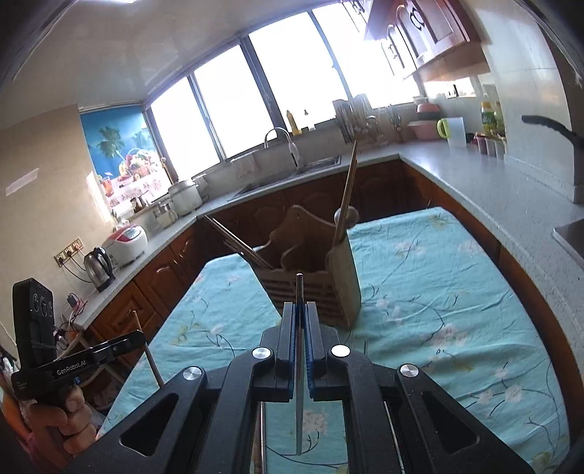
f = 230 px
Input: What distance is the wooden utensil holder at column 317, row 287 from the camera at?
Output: About 12.0 inches.
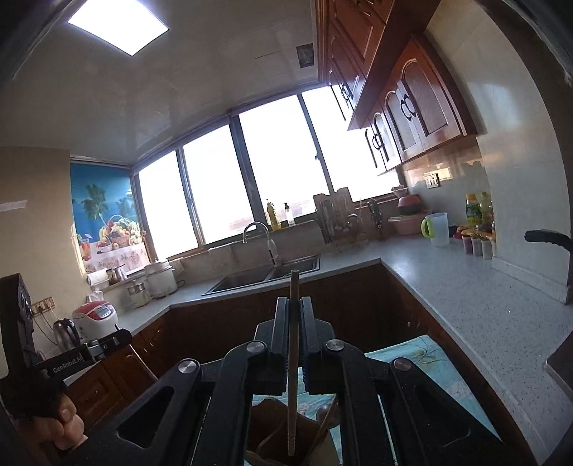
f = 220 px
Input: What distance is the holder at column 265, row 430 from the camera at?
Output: About 9.5 inches.
